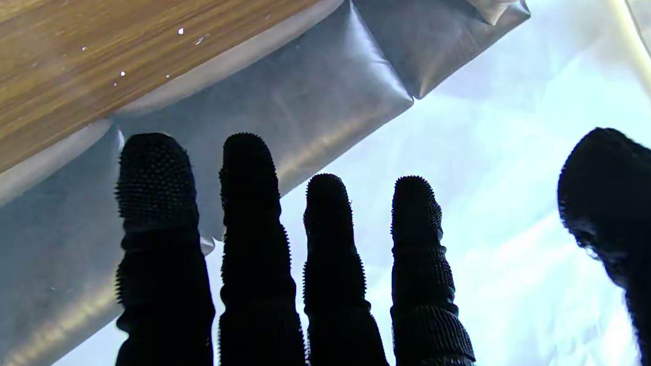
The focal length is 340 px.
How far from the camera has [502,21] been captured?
0.689m

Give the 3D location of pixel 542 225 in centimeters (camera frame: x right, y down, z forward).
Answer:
(41.7, 8.3, 65.7)

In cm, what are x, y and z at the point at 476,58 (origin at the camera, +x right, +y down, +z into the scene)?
(28.9, -23.8, 65.1)

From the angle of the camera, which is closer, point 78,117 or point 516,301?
point 78,117

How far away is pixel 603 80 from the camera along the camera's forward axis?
736 mm

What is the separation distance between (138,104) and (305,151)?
0.237 m

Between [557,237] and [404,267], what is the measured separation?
0.689 m

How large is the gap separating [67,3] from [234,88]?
29.3 cm

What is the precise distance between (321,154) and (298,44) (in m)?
0.174

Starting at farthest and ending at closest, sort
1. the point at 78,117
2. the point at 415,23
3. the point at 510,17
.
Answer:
1. the point at 510,17
2. the point at 415,23
3. the point at 78,117

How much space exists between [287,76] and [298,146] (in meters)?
0.108

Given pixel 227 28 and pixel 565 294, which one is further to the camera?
pixel 565 294

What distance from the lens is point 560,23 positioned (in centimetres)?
71.8

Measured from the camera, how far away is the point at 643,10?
29.77 inches

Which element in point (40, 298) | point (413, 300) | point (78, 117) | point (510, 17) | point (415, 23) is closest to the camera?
point (413, 300)

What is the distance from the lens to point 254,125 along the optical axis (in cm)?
50.0

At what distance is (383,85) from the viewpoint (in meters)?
0.561

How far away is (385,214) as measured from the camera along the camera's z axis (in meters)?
0.573

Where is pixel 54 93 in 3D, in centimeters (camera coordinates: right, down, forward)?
(-23.5, -7.8, 28.5)

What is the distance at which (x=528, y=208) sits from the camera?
0.652m

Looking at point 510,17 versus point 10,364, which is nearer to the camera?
point 10,364

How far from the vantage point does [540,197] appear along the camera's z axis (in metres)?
0.661

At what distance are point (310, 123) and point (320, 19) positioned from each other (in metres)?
0.167
